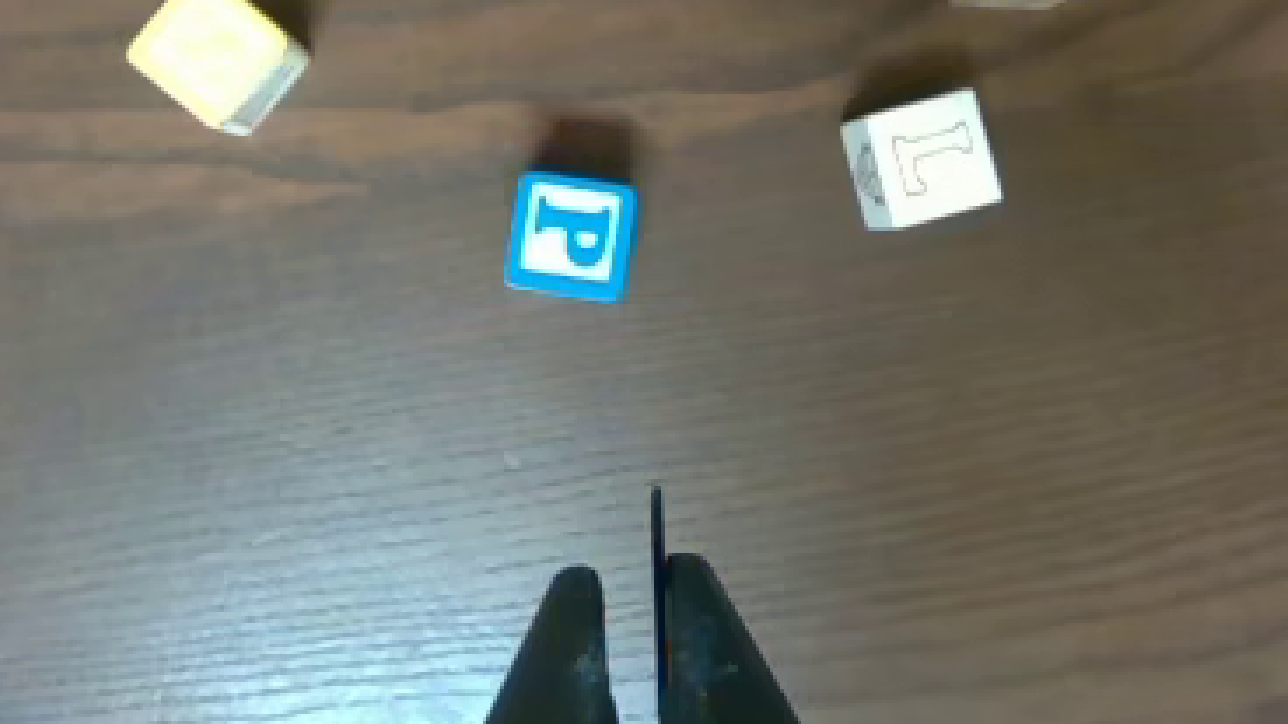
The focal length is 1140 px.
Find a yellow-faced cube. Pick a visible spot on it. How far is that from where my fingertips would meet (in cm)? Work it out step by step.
Where the fingertips would meet: at (601, 660), depth: about 9.5 cm
Yellow-faced cube: at (215, 54), depth: about 28.6 cm
Forward = object depth - fingertip depth = 28.6 - 9.5 = 19.1 cm
Right of the fingertips: about -9.8 cm
Down from the fingertips: about -8.3 cm
Total distance = sqrt(forward^2 + right^2 + down^2) = sqrt(19.1^2 + (-9.8)^2 + (-8.3)^2) = 23.0 cm
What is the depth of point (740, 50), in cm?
32.4
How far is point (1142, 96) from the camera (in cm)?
33.0
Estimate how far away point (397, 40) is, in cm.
31.9
